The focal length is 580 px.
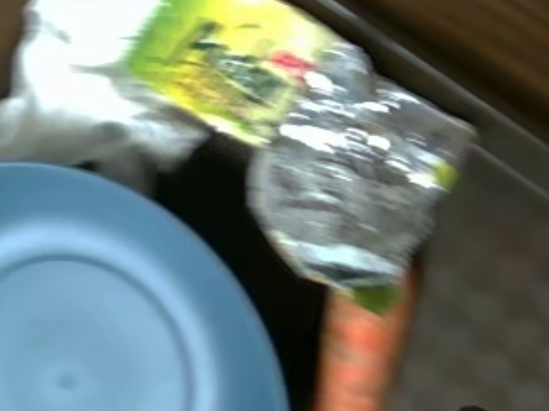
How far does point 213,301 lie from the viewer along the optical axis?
8.97 inches

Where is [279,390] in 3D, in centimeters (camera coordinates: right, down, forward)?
(0.2, 6.4, 20.2)

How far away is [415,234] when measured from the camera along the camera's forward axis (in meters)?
0.233

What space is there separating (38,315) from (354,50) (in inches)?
6.88

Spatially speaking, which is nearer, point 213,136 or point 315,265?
point 315,265

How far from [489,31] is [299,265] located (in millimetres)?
120

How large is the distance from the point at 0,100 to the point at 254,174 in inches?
4.84

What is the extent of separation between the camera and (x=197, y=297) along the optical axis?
9.38 inches

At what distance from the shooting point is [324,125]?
0.232 meters

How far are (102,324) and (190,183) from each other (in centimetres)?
7.5

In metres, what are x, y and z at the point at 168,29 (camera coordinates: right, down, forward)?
(-0.041, -0.068, 0.227)

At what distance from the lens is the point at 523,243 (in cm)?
24.6

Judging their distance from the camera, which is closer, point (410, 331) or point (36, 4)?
point (36, 4)

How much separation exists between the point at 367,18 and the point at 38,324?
0.190m

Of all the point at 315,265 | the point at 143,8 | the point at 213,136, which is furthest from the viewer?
the point at 213,136

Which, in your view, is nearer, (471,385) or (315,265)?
(315,265)

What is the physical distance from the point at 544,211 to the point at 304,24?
0.115 m

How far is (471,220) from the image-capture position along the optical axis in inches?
9.67

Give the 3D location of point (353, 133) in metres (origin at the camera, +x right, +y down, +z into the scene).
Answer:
(0.028, -0.027, 0.232)

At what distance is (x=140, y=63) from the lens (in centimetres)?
22.6

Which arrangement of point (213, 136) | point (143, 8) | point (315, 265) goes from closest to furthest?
point (315, 265), point (143, 8), point (213, 136)

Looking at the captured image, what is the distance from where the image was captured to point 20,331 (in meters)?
0.251

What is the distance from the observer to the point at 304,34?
231mm
